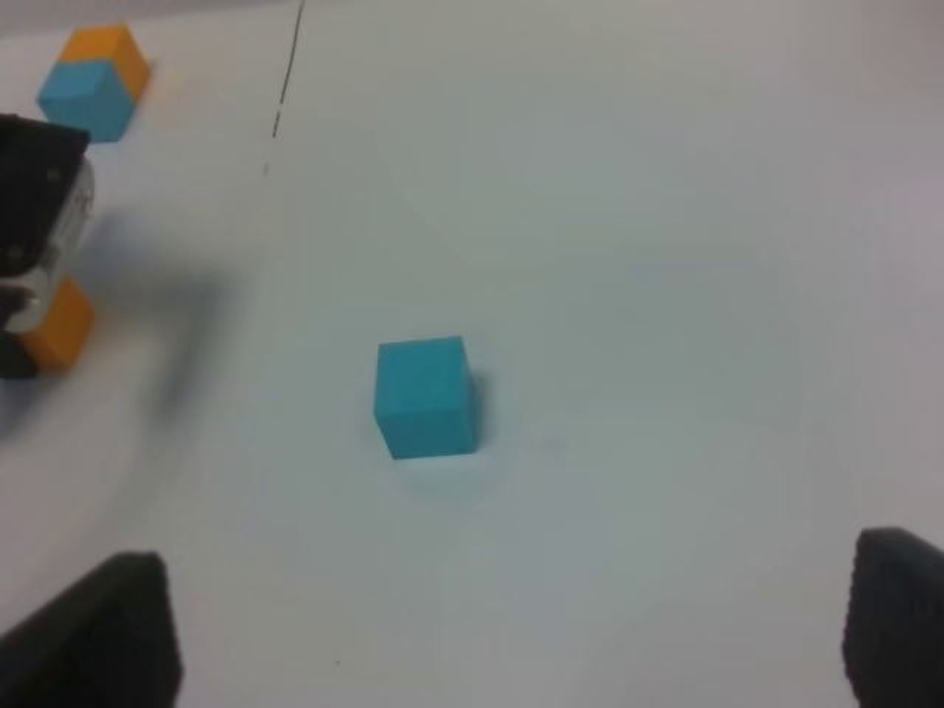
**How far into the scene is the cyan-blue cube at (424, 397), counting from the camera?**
About 391mm.

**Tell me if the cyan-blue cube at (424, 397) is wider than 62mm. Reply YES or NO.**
NO.

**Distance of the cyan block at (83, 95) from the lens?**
About 570mm.

